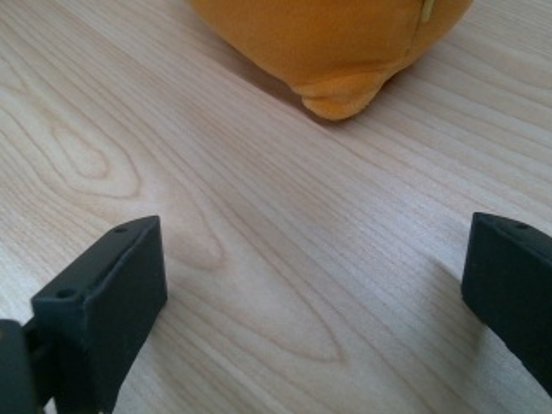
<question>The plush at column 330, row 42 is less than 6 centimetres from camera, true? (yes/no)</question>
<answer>No</answer>
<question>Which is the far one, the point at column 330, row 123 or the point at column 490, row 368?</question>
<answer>The point at column 330, row 123</answer>
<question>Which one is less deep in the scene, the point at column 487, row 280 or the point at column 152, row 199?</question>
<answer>The point at column 487, row 280</answer>
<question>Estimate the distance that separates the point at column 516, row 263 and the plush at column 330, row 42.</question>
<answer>7.1 centimetres</answer>
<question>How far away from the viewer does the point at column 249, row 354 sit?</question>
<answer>9.5 centimetres</answer>
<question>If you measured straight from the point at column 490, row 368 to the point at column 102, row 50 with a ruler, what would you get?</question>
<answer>17.1 centimetres</answer>
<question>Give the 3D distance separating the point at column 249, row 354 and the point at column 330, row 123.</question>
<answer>8.0 centimetres</answer>
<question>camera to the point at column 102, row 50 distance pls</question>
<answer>15.0 centimetres</answer>
